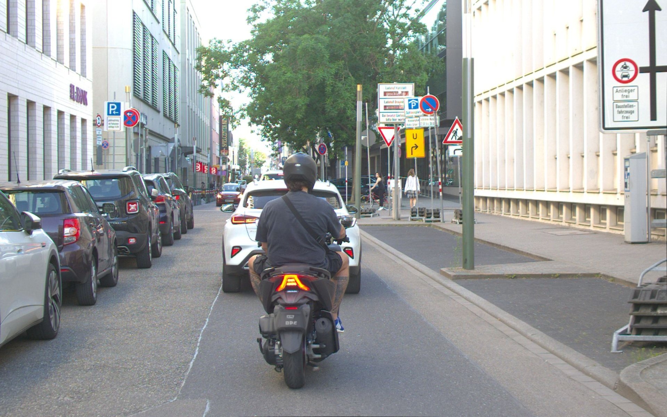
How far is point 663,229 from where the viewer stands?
23265 millimetres

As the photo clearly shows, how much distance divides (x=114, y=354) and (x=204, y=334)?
1444 millimetres

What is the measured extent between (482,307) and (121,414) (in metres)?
7.43

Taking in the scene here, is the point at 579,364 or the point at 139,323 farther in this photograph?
the point at 139,323

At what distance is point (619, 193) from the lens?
25.3 metres

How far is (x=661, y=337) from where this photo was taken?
10.4 meters

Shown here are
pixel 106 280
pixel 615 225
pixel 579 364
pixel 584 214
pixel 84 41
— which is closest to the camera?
pixel 579 364

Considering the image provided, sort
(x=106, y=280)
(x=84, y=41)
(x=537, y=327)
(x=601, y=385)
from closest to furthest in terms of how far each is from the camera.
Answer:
(x=601, y=385)
(x=537, y=327)
(x=106, y=280)
(x=84, y=41)

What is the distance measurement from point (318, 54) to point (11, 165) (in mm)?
27173

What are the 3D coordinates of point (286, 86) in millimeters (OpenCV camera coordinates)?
(-2055, -5377, 54735)

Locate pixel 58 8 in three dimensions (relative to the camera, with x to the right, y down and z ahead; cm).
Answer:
(-823, -585, 3591)

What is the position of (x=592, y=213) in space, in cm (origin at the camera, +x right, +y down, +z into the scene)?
(626, 22, 2851)

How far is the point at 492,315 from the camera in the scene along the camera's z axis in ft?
44.8

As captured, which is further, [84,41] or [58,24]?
[84,41]

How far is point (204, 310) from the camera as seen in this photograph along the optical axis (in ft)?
44.6

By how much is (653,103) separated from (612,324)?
7.70ft

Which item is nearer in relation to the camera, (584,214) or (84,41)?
(584,214)

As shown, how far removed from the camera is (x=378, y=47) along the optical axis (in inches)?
2533

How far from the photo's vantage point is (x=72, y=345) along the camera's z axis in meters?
11.1

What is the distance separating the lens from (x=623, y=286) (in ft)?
52.2

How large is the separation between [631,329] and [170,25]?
64.2 metres

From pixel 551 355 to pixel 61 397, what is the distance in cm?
445

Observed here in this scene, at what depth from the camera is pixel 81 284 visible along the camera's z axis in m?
14.3
